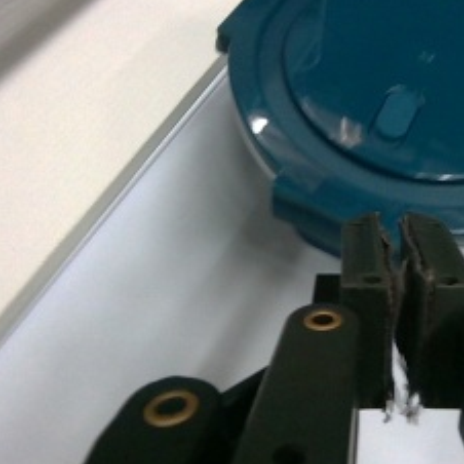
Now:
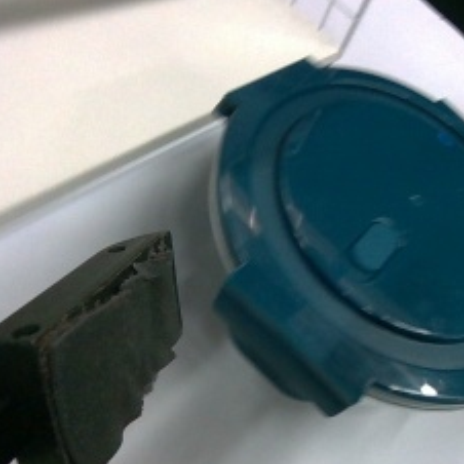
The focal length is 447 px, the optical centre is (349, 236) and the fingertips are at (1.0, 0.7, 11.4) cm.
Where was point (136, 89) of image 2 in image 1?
[154, 57]
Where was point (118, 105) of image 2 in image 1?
[145, 78]
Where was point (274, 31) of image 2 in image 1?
out of view
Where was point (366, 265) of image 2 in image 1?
[392, 134]
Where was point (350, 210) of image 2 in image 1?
[363, 91]
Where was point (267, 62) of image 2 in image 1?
out of view
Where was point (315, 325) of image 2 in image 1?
[360, 201]
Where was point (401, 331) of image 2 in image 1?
[441, 181]
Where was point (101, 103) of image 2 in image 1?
[132, 82]
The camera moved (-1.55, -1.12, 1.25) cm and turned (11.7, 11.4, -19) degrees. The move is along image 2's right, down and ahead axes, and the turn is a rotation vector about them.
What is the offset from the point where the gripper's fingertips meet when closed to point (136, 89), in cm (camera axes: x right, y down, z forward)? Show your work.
In image 1: (154, 57)
Lens distortion: small
With the camera's turn undone = (154, 57) rotated by (-11.7, -11.4, 19) degrees = (117, 75)
Disparity in x = 117 - 136 = -19 px
Pixels from centre = 117 - 349 = -232 px
Depth = (focal length × move right - pixels from centre × move ahead) / disparity = (447 × (-1.55) - (-232) × 1.25) / (-19) = (-692.85 - (-290)) / (-19) = -402.85 / (-19) = 21.2 cm
Right of the camera = (x - centre x) × depth / focal length = (136 - 349) × 21.2 / 447 = -10.1 cm
Down from the camera = (y - centre y) × depth / focal length = (89 - 236) × 21.2 / 447 = -7.0 cm
From the fingertips = (right, down, depth) - fingertips = (-10.1, -7.0, 21.2) - (1.0, 0.7, 11.4) = (-11.1, -7.7, 9.8) cm
Between the fingers? no
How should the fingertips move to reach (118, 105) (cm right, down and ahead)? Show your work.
In image 1: (145, 78)
Lens distortion: small, but the shift is too small to rely on once the turn is undone
Estimated depth ≈ 20.1 cm
Right of the camera = (x - centre x) × depth / focal length = (118 - 349) × 20.1 / 447 = -10.4 cm
Down from the camera = (y - centre y) × depth / focal length = (105 - 236) × 20.1 / 447 = -5.9 cm
From the fingertips = (right, down, depth) - fingertips = (-10.4, -5.9, 20.1) - (1.0, 0.7, 11.4) = (-11.4, -6.6, 8.7) cm
Between the fingers? no
